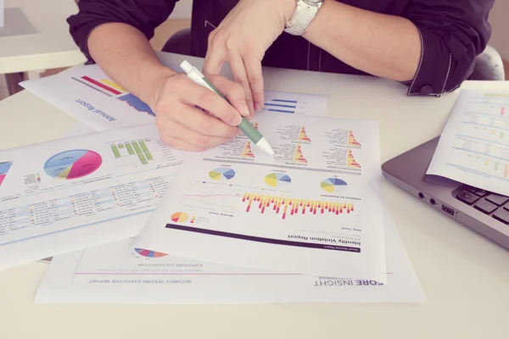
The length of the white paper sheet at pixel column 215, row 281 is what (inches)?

I'd put the white paper sheet at pixel column 215, row 281 at 11.8 inches.

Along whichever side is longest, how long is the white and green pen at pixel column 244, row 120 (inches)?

Probably 5.1 inches.

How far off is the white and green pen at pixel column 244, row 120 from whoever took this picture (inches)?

It's roughly 28.3 inches from the lens.

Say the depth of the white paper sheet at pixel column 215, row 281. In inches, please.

Roughly 22.8 inches from the viewpoint.

